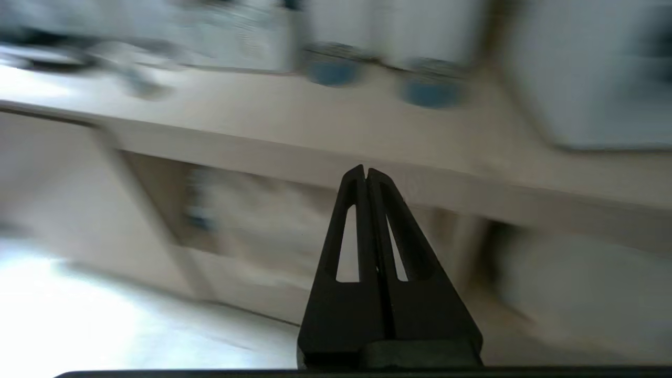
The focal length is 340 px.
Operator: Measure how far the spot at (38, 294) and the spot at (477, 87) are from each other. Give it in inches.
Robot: 77.8
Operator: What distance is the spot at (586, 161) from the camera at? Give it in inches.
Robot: 21.6
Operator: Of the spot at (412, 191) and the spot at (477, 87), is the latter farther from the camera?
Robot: yep
